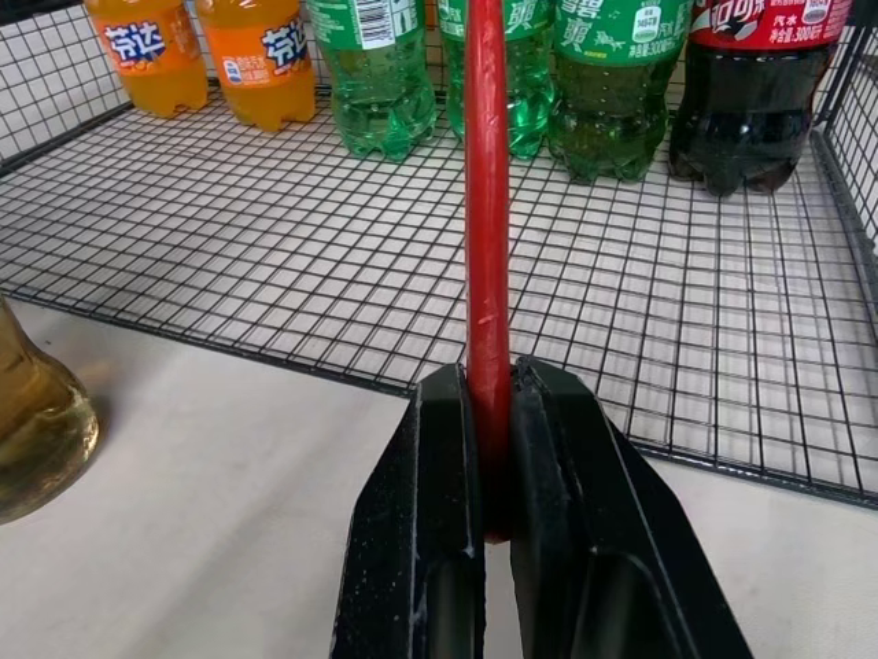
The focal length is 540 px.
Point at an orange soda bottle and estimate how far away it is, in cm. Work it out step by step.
Pixel: (257, 41)
Opposite edges: (216, 69), (306, 51)
Size in pixels = √((306 − 216)² + (69 − 51)²) = 92 px
Real size ≈ 5.8 cm
Distance from the camera = focal length × real size ÷ size in pixels = 540 × 5.8 ÷ 92 = 34.0 cm
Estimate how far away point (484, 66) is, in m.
0.08
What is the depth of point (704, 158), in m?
0.27
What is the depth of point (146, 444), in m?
0.19
